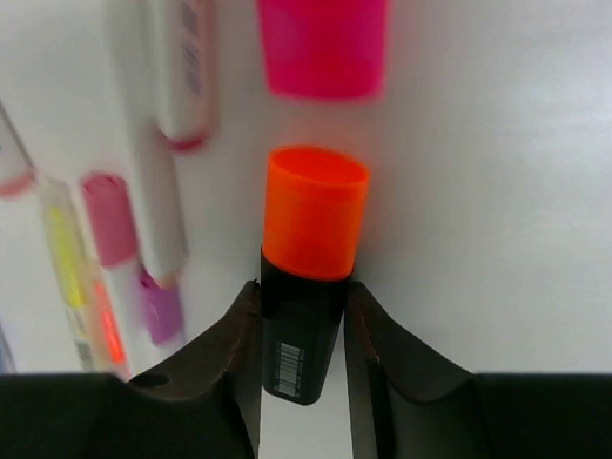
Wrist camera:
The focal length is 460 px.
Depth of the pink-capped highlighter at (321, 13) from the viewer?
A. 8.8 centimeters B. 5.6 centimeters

A

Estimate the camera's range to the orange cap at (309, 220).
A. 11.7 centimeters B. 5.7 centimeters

A

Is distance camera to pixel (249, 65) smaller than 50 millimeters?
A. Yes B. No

B

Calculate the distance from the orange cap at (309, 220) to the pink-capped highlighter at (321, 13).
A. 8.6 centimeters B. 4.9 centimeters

B

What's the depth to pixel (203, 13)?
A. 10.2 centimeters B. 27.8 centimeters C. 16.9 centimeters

A

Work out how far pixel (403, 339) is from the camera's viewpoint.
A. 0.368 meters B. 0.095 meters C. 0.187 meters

B

